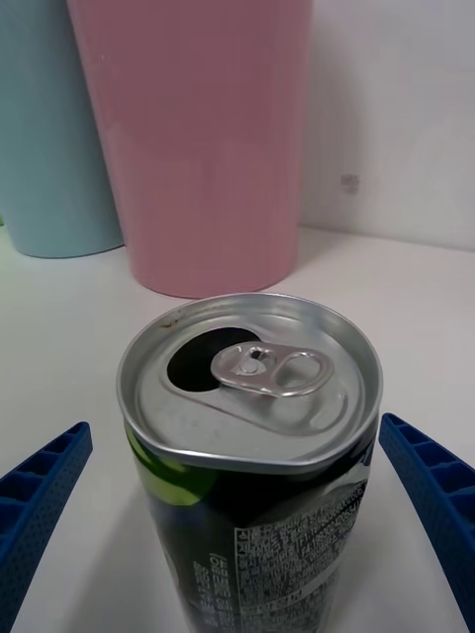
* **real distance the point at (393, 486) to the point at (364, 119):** 30.0 cm
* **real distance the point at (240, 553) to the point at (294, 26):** 26.4 cm
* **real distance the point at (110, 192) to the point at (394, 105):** 25.5 cm
